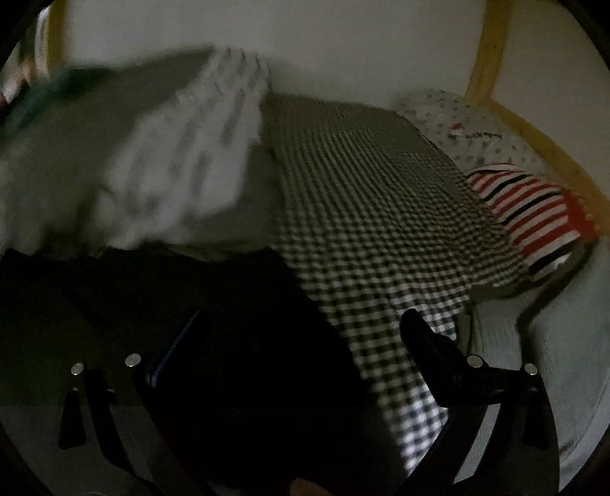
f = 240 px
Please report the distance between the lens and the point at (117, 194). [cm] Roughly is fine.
21 cm.
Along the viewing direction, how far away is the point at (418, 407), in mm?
160 mm.
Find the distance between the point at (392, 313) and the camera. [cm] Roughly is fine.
23 cm.
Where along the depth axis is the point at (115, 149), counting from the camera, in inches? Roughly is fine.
9 in.
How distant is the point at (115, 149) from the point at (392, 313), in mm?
412 mm.
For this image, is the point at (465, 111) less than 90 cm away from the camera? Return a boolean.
True
